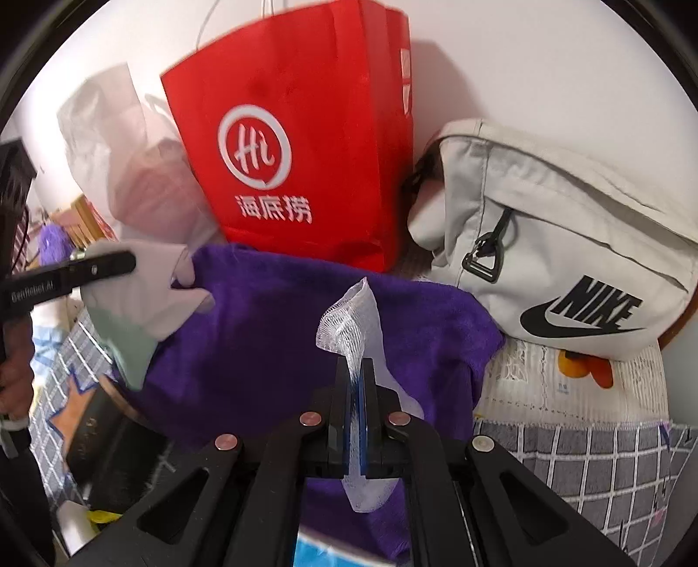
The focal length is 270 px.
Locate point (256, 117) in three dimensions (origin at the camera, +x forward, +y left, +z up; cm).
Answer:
(17.5, 8.1, 14.8)

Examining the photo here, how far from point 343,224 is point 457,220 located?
0.10m

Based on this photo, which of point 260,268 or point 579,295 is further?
point 260,268

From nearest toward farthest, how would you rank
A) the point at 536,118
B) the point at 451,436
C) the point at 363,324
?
the point at 363,324, the point at 451,436, the point at 536,118

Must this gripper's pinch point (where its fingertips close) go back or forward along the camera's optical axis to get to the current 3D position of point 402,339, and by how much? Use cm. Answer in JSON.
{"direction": "forward", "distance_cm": 10.5}

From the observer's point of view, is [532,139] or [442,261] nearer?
[532,139]

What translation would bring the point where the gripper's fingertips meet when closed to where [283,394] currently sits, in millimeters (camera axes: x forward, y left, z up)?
(84, 62, -46)

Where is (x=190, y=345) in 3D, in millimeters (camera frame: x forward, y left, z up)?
(254, 181, -54)

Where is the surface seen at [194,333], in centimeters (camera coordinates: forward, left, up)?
(26.4, 18.2, -4.2)

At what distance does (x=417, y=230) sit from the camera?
238 millimetres

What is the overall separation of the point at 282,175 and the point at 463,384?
0.23 m

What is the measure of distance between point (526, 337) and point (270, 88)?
1.008 feet

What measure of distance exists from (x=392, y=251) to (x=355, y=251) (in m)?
0.04

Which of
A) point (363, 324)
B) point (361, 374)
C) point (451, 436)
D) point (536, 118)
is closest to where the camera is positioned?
point (361, 374)

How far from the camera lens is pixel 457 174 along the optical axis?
0.18m

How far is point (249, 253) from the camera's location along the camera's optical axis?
0.951ft

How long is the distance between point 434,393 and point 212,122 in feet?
1.02

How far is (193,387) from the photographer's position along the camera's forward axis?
0.22 m

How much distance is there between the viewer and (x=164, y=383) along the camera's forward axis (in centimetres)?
22.1

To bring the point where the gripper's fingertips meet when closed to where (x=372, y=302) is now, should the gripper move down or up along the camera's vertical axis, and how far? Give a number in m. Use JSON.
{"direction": "up", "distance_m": 0.033}

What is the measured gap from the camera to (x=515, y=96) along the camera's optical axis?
18.0 cm

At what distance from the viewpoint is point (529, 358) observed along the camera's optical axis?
216 mm

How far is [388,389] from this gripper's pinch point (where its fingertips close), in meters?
0.03

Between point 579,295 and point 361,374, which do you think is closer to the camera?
point 361,374

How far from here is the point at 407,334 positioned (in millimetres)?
236

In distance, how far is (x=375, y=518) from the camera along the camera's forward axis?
129 mm

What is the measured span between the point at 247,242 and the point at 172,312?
6.27 inches
